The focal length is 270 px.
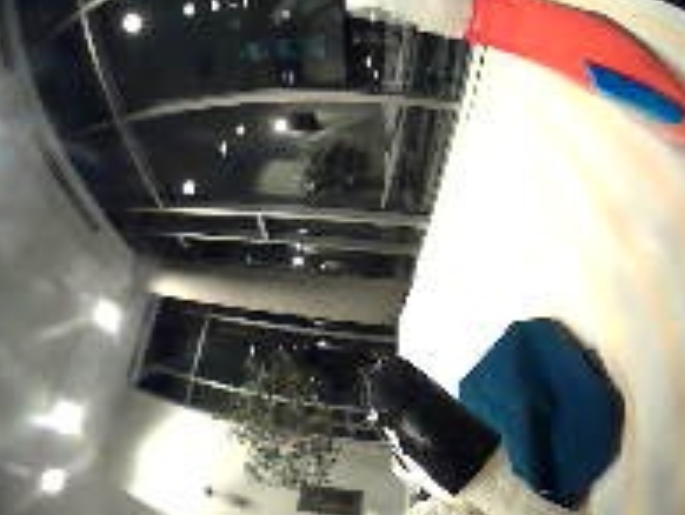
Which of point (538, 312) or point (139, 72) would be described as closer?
point (538, 312)

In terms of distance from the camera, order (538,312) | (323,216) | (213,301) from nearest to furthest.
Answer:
(538,312) < (323,216) < (213,301)

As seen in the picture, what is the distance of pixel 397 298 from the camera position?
3.143 meters

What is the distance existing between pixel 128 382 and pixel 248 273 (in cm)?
285.8

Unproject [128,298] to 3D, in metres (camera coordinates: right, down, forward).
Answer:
(-3.297, 0.620, 3.436)

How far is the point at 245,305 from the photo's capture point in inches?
131.20

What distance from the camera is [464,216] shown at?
0.736 m

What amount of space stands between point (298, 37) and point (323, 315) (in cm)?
357.4

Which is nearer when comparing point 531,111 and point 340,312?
point 531,111

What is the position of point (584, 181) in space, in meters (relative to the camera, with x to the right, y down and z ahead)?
(0.297, -0.095, 0.248)

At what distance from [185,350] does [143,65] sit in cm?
456.3

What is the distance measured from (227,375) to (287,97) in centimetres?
384.1

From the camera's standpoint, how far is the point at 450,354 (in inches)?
27.84

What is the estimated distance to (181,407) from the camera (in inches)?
123.35

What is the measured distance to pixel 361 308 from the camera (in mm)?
3161

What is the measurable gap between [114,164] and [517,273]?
460.5 centimetres

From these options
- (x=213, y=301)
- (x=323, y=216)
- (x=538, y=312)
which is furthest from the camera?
(x=213, y=301)

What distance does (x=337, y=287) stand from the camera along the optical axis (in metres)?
3.201

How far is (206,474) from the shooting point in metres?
2.509

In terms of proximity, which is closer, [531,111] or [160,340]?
[531,111]

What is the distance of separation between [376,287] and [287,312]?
1.146 metres

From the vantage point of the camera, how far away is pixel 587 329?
22.7 centimetres

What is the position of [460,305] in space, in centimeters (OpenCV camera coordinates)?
(32.1, 13.0, 68.6)
